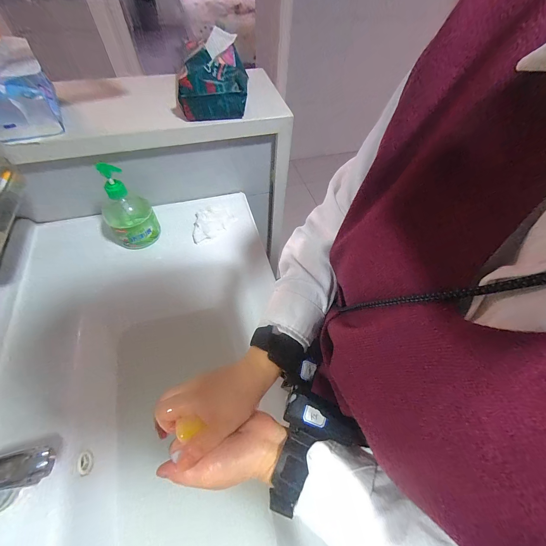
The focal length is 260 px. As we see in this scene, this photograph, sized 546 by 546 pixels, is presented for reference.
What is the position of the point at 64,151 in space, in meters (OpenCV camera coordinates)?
(-0.347, -0.203, 0.429)

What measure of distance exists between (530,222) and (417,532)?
227mm

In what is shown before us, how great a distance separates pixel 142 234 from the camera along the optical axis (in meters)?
0.50

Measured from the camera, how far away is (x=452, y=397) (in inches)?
5.59

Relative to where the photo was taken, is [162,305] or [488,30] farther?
[162,305]

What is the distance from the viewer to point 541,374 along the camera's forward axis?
0.387 feet

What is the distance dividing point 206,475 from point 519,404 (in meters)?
0.24

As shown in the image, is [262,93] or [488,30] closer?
[488,30]

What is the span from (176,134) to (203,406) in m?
0.44

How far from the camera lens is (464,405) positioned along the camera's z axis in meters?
0.14

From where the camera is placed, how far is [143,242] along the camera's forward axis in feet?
1.67

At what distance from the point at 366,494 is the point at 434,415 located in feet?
0.40

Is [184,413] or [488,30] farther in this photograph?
[184,413]

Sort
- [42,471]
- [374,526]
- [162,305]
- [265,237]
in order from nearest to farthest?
[374,526]
[42,471]
[162,305]
[265,237]

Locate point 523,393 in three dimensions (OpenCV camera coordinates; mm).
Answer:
(118, 57, 122)

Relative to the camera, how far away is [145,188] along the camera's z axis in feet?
1.79

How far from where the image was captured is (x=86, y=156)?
0.45 meters

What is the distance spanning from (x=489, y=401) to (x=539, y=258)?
75 mm

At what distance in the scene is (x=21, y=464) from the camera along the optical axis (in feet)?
0.77

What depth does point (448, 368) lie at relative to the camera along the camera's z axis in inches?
5.66

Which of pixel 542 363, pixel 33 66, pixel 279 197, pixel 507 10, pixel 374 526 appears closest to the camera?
pixel 542 363

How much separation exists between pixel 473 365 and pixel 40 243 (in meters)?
0.64

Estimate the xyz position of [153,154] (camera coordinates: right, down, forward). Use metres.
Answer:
(-0.224, -0.223, 0.483)
